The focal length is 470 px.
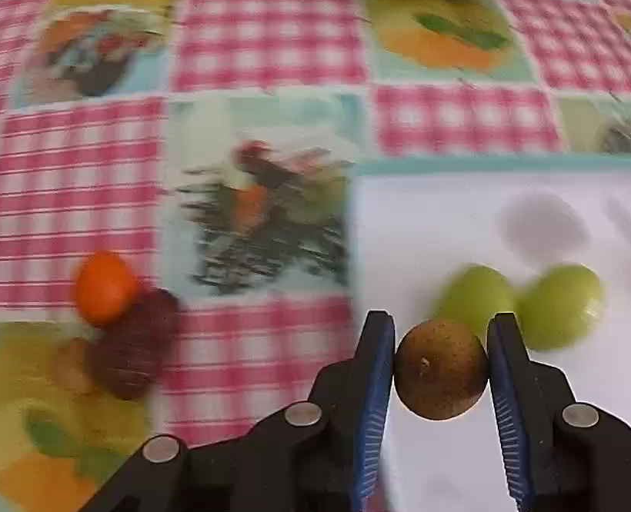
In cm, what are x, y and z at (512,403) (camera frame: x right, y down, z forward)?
(3.4, 2.8, 7.8)

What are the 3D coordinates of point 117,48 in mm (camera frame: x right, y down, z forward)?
(-140, -130, 275)

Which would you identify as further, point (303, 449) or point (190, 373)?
point (190, 373)

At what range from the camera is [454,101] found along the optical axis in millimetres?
271

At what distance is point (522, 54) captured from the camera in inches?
11.34

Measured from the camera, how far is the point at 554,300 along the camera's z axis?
0.197 meters

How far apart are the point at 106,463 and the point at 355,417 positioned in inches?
7.07

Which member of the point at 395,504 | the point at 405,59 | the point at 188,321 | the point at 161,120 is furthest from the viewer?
the point at 405,59

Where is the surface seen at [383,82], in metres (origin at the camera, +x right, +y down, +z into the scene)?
(0.039, -0.105, 0.272)

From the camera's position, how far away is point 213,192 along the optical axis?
0.815 ft

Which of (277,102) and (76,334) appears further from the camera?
(277,102)

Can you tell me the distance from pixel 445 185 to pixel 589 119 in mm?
130

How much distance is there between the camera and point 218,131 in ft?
0.848

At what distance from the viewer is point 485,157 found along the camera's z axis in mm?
230

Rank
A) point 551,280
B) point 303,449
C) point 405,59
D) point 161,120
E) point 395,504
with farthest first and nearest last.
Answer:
1. point 405,59
2. point 161,120
3. point 551,280
4. point 395,504
5. point 303,449

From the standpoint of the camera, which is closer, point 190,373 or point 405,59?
point 190,373

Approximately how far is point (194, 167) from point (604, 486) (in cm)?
24.0

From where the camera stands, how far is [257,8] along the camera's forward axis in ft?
0.957

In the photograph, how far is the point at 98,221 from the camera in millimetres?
240

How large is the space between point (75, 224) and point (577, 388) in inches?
11.11

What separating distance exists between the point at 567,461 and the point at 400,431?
0.154 m

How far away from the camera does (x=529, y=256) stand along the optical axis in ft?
0.791

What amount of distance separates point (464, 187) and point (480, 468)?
0.151 metres
